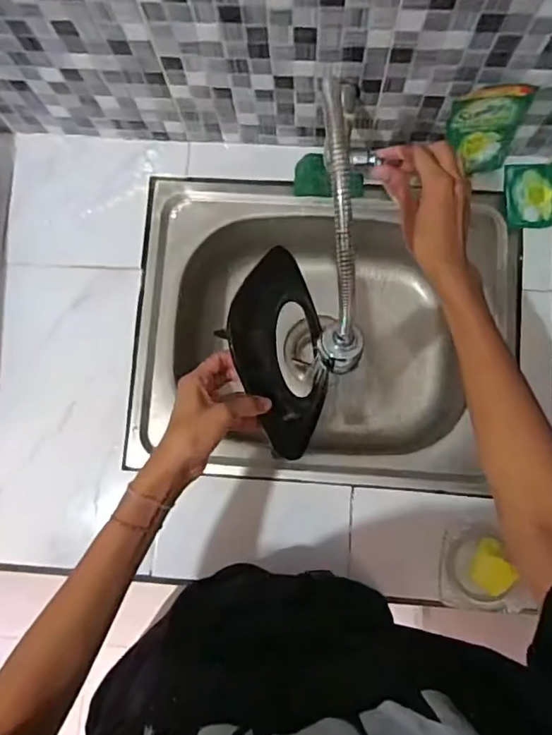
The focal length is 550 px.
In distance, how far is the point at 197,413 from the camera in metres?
0.503

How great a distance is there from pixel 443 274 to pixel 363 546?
351mm

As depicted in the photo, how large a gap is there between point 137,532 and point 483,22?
0.565 m

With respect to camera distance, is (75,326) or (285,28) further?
(75,326)

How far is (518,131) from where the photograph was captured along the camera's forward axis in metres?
0.682

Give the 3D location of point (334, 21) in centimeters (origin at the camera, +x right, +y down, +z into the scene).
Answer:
(5.6, -33.4, 53.1)

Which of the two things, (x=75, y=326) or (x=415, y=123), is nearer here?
(x=415, y=123)

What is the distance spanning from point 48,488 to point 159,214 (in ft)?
1.297

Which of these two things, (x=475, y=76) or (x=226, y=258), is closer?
(x=475, y=76)

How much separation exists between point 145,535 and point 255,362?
0.657ft

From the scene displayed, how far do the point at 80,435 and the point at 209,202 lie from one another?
0.367m

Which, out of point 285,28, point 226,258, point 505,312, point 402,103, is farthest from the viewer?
point 226,258

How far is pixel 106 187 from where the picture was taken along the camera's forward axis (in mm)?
764

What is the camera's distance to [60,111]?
2.345 feet

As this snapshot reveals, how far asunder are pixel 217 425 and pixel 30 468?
0.356 m

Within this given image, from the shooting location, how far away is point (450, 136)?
0.680m

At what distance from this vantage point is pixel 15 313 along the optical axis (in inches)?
29.63

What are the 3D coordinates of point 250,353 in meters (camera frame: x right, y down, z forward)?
(-0.026, -0.014, 0.566)

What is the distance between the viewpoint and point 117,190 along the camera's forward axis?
0.764m

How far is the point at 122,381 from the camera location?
0.729 m

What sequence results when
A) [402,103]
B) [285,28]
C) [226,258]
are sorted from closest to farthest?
[285,28], [402,103], [226,258]

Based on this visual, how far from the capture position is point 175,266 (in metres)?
0.758

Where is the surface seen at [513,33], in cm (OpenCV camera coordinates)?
(22.7, -32.0, 52.7)
